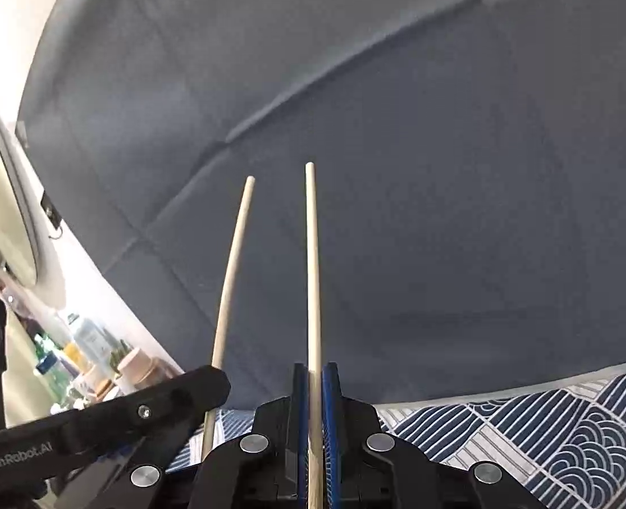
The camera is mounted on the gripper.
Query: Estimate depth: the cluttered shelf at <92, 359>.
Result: 588 millimeters
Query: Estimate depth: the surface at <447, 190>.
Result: 212 millimeters
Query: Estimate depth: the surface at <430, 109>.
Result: 189 millimeters
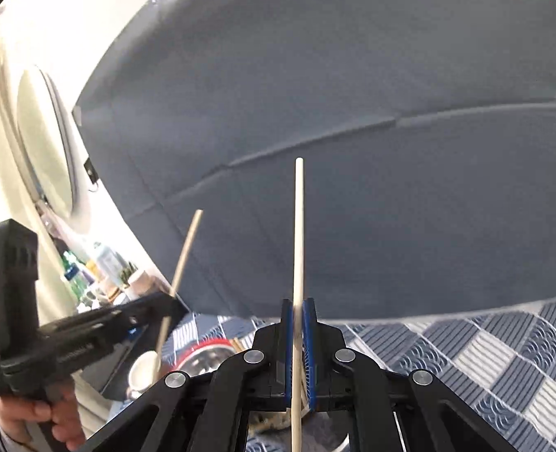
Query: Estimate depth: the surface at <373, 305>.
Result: 366 millimeters
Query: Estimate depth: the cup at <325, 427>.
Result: 181 millimeters
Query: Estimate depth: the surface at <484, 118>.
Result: 167 millimeters
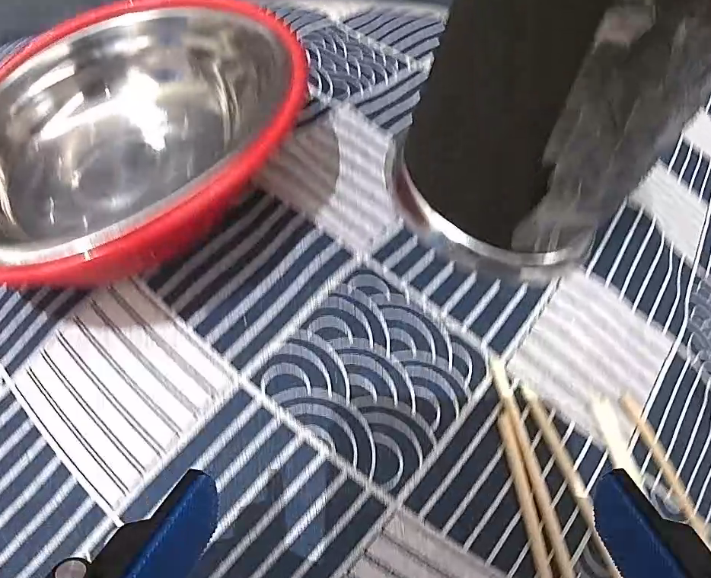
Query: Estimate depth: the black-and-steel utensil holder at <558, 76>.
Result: 121 millimeters
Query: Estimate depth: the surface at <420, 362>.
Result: 185 millimeters
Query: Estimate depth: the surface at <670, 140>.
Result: 137 millimeters
